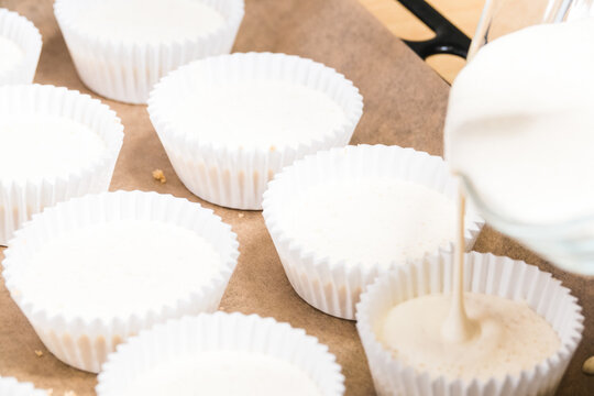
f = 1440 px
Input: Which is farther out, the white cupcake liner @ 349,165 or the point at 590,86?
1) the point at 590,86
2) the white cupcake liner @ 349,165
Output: 2) the white cupcake liner @ 349,165
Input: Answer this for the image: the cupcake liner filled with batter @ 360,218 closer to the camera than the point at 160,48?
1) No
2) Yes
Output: 2) Yes
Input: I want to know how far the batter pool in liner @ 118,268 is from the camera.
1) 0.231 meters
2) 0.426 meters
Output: 2) 0.426 meters
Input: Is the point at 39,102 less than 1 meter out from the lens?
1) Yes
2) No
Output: 1) Yes
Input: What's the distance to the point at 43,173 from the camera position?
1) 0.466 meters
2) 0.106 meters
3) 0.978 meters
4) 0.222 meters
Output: 1) 0.466 meters
